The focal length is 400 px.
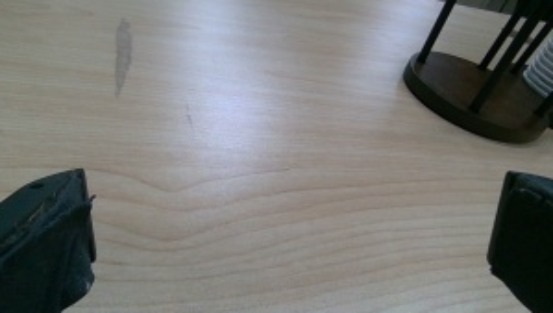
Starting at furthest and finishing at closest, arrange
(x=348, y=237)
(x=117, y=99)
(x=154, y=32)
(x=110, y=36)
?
(x=154, y=32), (x=110, y=36), (x=117, y=99), (x=348, y=237)

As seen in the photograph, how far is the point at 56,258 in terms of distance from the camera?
0.226ft

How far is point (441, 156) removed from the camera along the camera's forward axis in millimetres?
244

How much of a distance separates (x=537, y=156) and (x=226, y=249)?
23.8cm

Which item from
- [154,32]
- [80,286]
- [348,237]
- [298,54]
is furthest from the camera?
[298,54]

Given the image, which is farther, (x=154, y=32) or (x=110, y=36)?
(x=154, y=32)

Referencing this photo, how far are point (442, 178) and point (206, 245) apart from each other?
14.4cm

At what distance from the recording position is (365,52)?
33.8cm

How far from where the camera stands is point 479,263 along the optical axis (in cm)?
18.1

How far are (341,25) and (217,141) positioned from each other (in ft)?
0.76

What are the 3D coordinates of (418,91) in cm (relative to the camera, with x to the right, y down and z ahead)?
(10.1, -4.6, 29.5)

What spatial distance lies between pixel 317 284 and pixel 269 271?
0.02 metres

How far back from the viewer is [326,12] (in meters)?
0.39

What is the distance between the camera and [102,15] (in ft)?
0.85

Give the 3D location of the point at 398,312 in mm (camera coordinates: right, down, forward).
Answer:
(45, 57, 148)

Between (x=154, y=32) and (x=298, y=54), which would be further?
(x=298, y=54)

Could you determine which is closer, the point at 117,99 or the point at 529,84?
the point at 117,99

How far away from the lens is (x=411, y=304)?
152mm

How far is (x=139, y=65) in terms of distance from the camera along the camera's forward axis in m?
0.23

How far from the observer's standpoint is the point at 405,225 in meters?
0.19

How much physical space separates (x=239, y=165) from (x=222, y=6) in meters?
0.19

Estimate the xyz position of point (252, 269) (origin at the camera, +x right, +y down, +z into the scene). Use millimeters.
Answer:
(-9, 41, 143)
